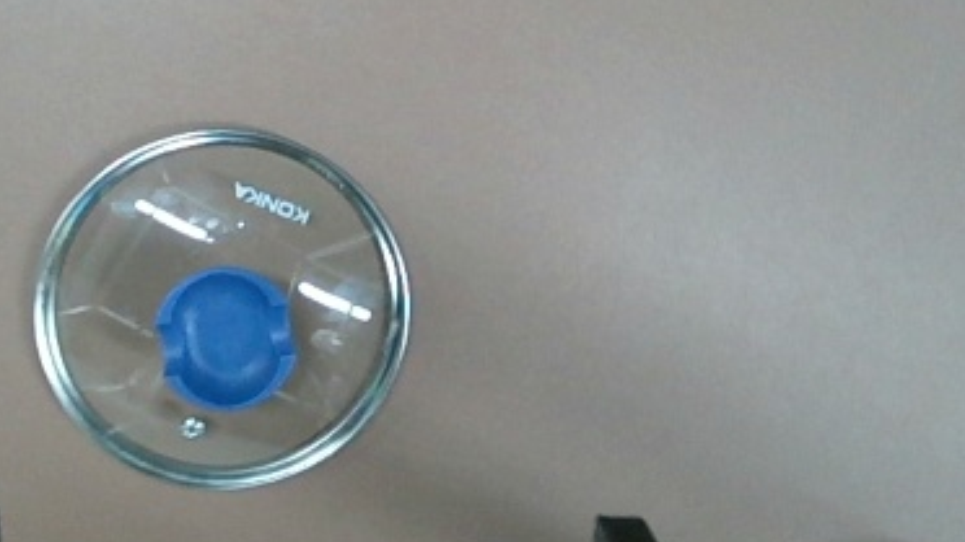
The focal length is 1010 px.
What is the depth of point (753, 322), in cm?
51.4
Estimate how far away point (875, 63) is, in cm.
50.3
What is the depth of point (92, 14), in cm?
44.6
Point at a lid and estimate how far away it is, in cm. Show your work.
Pixel: (107, 338)
Endpoints: (92, 179), (351, 438)
Apparent span = sqrt((351 - 92)^2 + (438 - 179)^2) = 366 px
Actual span ≈ 17.4 cm
Depth = focal length * actual span / apparent span = 1010 * 17.4 / 366 = 48.0 cm
